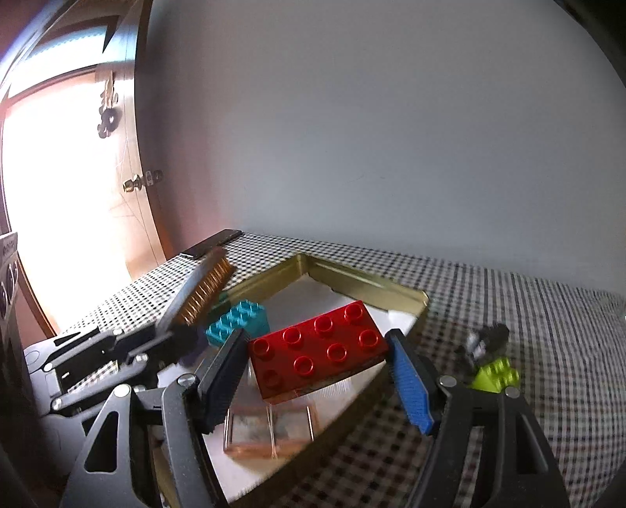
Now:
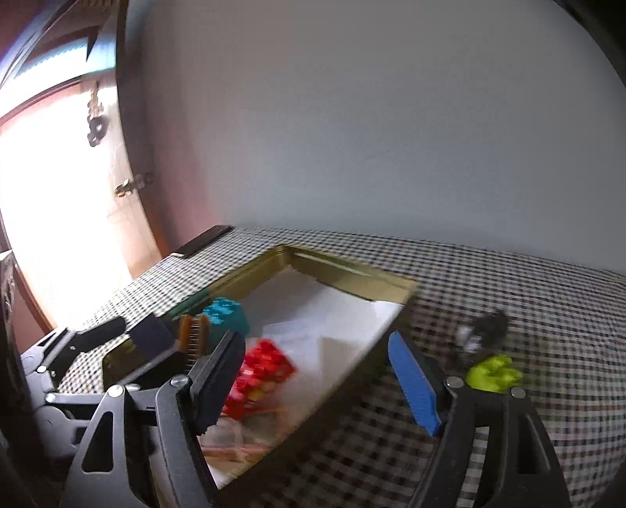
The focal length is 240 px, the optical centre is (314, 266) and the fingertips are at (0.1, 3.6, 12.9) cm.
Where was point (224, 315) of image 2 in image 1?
[248, 317]
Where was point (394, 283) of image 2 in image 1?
[408, 295]
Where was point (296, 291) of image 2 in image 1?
[313, 299]
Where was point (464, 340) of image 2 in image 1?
[472, 346]
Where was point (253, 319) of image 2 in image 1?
[273, 322]
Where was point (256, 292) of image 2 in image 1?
[275, 297]
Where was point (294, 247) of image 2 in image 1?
[312, 257]
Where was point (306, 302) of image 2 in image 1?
[323, 309]
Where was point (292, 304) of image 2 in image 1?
[309, 310]
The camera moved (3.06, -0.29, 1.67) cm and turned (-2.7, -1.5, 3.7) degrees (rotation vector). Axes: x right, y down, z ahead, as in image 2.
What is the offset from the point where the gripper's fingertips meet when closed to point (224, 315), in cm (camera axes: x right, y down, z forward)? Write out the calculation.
Same point in image 1: (248, 317)
Lens distortion: too large to triangulate
Estimated depth ≈ 21.0 cm
Right of the camera ≈ -8.4 cm
Down from the camera ≈ 4.6 cm
From the fingertips = (right, down, depth) - fingertips = (-8.4, 4.6, 21.0) - (0.1, 3.6, 12.9) = (-8.5, 1.0, 8.1) cm
Between the fingers? no
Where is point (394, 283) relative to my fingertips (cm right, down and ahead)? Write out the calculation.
Same point in image 1: (408, 295)
Lens distortion: too large to triangulate
Estimated depth ≈ 21.3 cm
Right of the camera ≈ 7.4 cm
Down from the camera ≈ 1.5 cm
From the fingertips = (right, down, depth) - fingertips = (7.4, 1.5, 21.3) - (0.1, 3.6, 12.9) = (7.3, -2.1, 8.4) cm
Between the fingers? no
